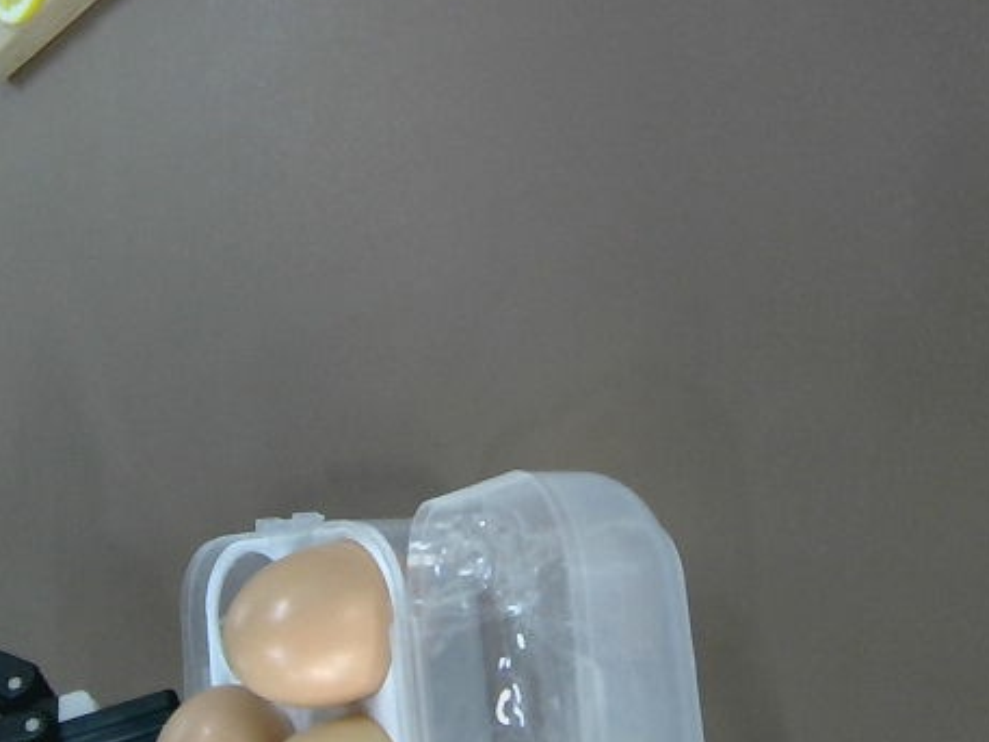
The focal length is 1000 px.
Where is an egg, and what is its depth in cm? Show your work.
Pixel: (308, 624)
Edges: (290, 557), (327, 706)
Apparent size = √((327 − 290)² + (706 − 557)²) = 154 px
True size ≈ 4.2 cm
Depth = focal length × true size ÷ apparent size = 1000 × 4.2 ÷ 154 = 27.3 cm
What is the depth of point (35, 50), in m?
0.518
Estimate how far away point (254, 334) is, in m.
0.381
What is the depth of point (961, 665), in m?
0.210
